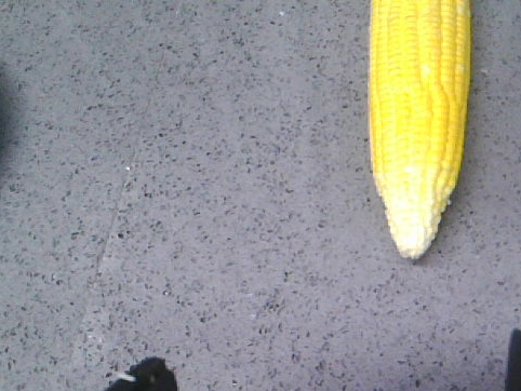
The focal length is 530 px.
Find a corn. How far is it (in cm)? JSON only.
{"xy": [418, 37], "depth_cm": 24.8}
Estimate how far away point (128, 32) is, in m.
0.32
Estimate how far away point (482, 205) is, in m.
0.26
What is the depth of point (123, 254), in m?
0.25
